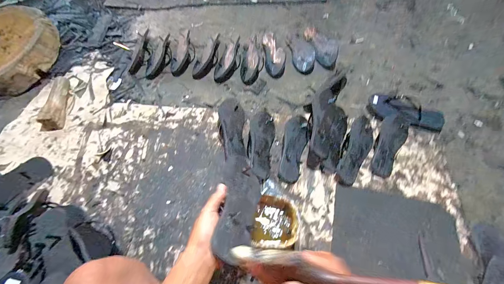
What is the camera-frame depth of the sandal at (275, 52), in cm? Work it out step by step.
Edge pixels: (271, 32), (277, 78)
True size across the line of sight ≈ 18.9 cm
Apparent size = √((277 - 271)² + (78 - 32)²) = 46 px
Focal length ≈ 240 px
Depth = focal length × true size / apparent size = 240 × 18.9 / 46 = 98.6 cm
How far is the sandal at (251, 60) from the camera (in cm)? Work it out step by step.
Edge pixels: (255, 35), (248, 85)
True size across the line of sight ≈ 19.8 cm
Apparent size = √((255 - 248)² + (85 - 35)²) = 50 px
Depth = focal length × true size / apparent size = 240 × 19.8 / 50 = 95.0 cm
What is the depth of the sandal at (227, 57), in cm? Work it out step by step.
Edge pixels: (239, 37), (216, 83)
True size across the line of sight ≈ 20.4 cm
Apparent size = √((239 - 216)² + (83 - 37)²) = 51 px
Depth = focal length × true size / apparent size = 240 × 20.4 / 51 = 96.0 cm
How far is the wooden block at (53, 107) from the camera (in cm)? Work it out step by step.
Edge pixels: (58, 77), (49, 131)
True size across the line of sight ≈ 19.1 cm
Apparent size = √((58 - 49)² + (131 - 77)²) = 55 px
Depth = focal length × true size / apparent size = 240 × 19.1 / 55 = 83.3 cm
